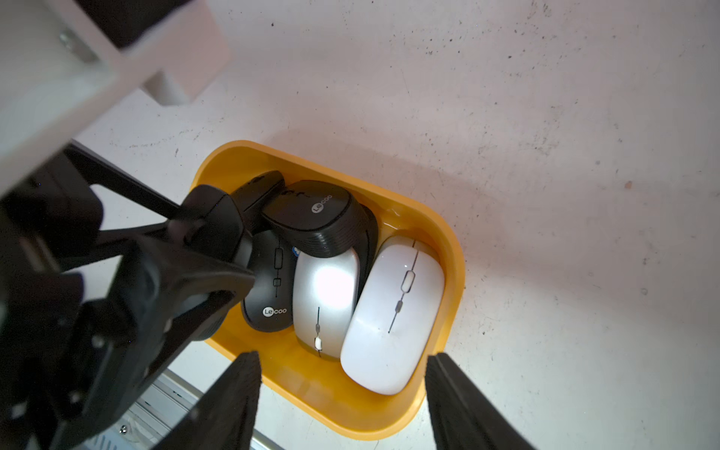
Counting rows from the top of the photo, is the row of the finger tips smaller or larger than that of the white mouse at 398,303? larger
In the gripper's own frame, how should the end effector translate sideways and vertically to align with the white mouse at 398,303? right: 3.6 cm, down: 4.8 cm
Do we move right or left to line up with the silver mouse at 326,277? left
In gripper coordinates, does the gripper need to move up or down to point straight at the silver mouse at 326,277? down
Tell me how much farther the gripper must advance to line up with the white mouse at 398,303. 8.4 cm
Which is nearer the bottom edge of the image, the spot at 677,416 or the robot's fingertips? the spot at 677,416
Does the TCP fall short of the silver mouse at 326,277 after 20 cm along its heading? no
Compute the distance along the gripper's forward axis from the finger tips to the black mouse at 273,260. 12.7 cm
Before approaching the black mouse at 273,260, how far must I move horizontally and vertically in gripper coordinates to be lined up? left: 7.0 cm, down: 4.1 cm
